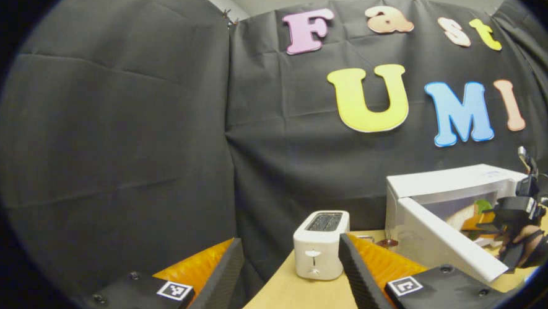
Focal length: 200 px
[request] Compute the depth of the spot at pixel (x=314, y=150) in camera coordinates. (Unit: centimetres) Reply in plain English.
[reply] Along the camera's viewing axis, the spot at pixel (x=314, y=150) is 80.2 cm out.
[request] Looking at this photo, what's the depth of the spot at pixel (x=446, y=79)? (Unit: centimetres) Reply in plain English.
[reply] The spot at pixel (x=446, y=79) is at a depth of 58.5 cm.
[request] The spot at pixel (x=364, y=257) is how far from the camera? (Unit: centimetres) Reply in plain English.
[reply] The spot at pixel (x=364, y=257) has a depth from the camera of 10.0 cm.
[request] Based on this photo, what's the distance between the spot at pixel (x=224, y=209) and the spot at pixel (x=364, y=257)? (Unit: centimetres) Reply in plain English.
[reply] From the spot at pixel (x=224, y=209) to the spot at pixel (x=364, y=257) it is 77.9 cm.
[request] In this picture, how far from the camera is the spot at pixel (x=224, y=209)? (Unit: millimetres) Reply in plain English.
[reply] The z-distance from the camera to the spot at pixel (x=224, y=209) is 805 mm.
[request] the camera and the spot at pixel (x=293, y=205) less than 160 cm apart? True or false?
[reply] true
